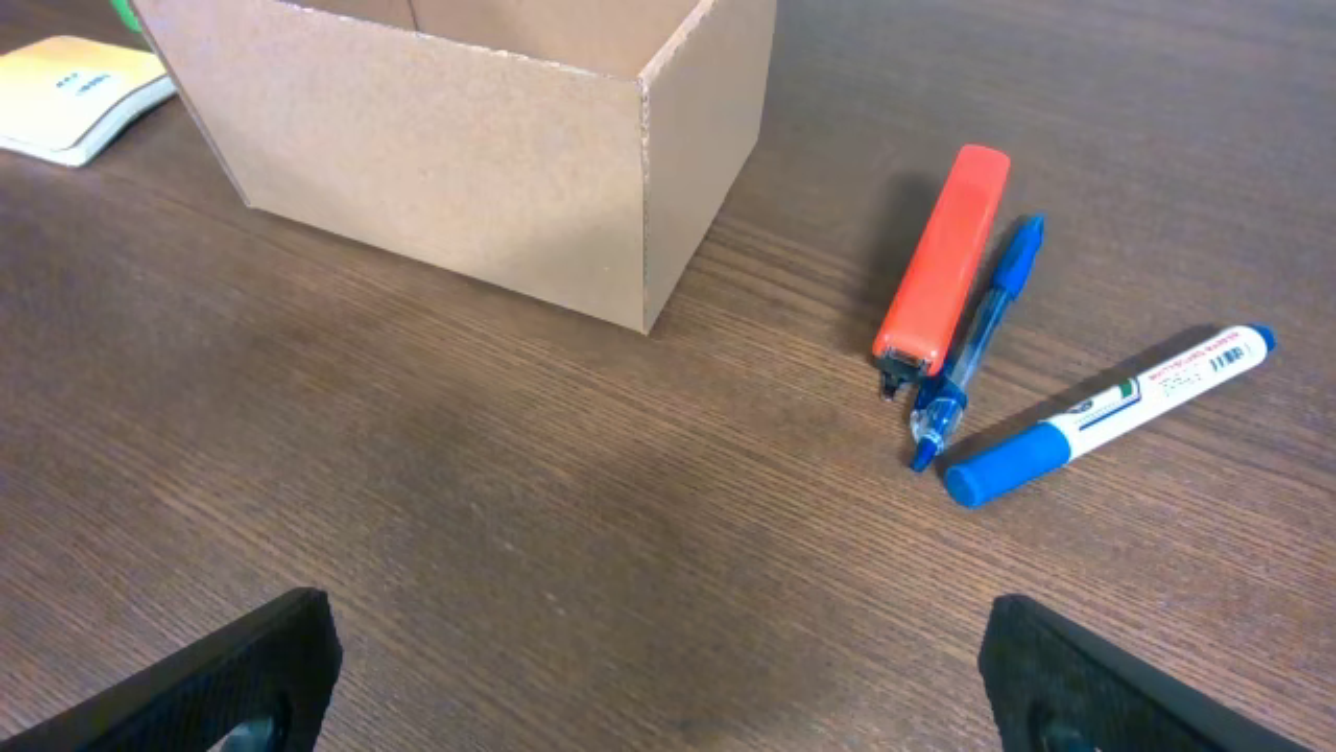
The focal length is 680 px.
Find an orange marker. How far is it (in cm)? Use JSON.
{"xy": [915, 333], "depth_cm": 22.2}
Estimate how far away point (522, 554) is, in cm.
20.8
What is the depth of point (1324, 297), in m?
0.270
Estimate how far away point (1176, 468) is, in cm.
22.5
